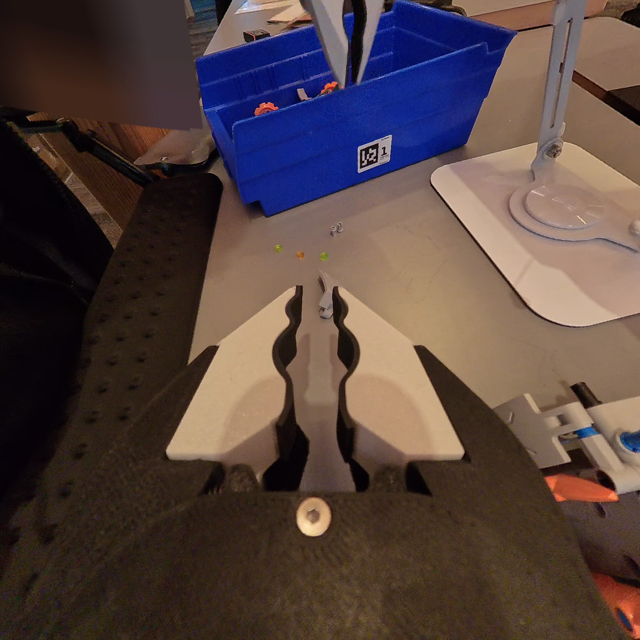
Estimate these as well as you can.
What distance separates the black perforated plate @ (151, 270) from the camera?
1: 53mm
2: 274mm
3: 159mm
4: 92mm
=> 2: 274mm
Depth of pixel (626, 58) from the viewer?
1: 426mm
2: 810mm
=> 1: 426mm
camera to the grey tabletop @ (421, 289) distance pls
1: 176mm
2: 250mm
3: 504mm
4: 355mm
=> 2: 250mm
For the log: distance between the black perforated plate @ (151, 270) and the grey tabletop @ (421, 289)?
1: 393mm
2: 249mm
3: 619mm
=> 2: 249mm
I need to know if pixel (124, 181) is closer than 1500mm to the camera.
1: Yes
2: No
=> 1: Yes
